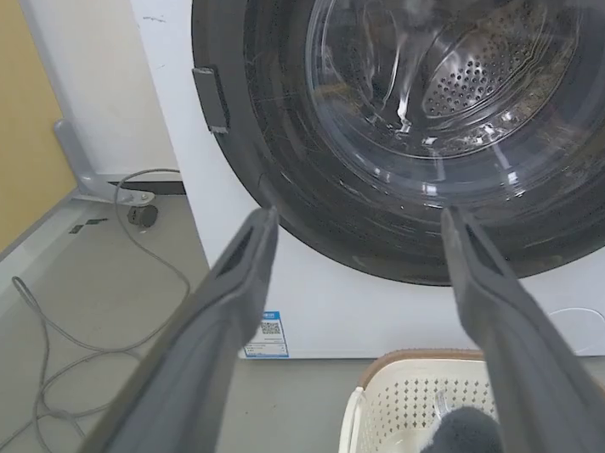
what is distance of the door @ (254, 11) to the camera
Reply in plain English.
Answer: Approximately 0.348 meters.
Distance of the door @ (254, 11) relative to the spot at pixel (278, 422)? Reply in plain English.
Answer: Close to 0.551 meters.
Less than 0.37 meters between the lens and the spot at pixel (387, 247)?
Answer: No
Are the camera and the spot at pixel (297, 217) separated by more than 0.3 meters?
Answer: Yes
